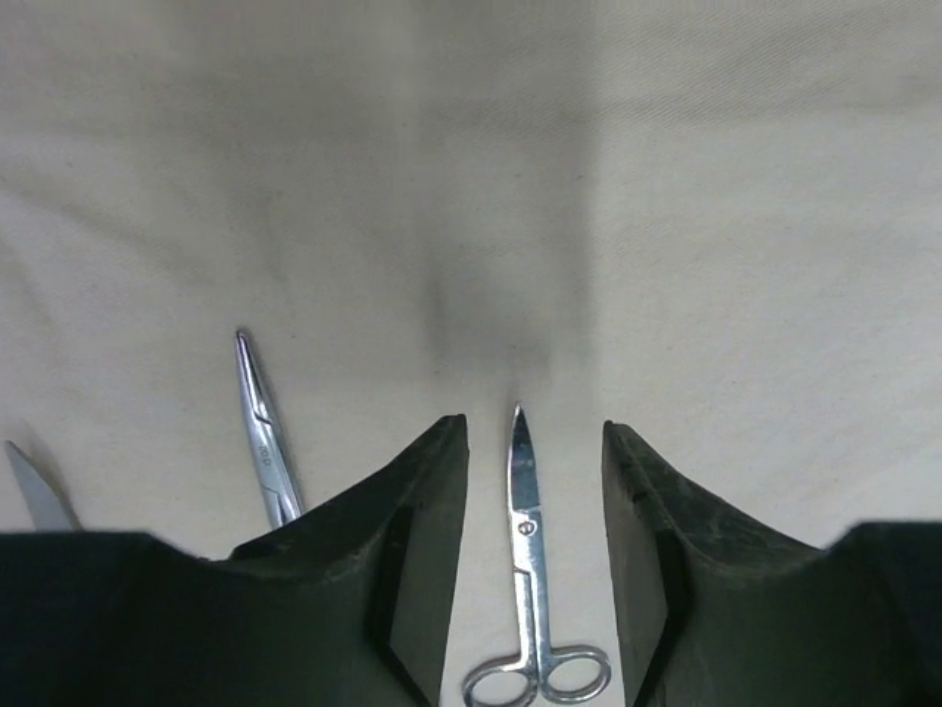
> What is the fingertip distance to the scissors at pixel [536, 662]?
11.3 cm
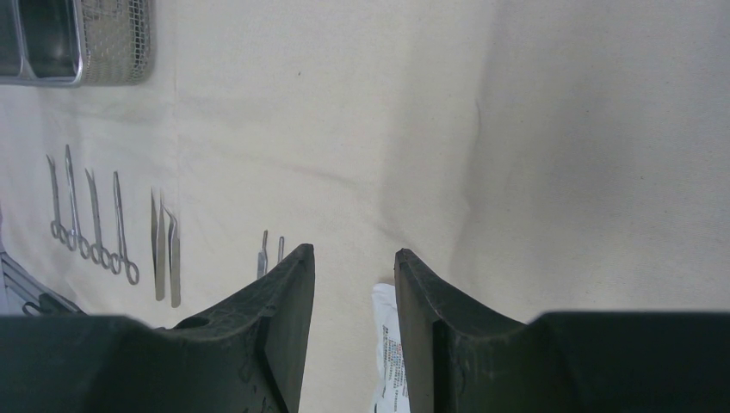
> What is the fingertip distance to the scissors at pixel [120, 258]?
44.7 cm
